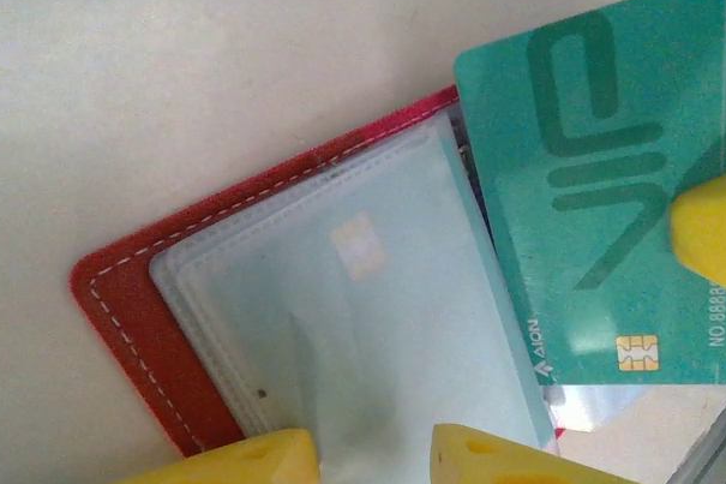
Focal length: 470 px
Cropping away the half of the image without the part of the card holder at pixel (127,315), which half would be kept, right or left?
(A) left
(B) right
A
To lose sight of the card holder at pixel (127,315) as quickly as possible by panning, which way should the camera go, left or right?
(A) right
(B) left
A
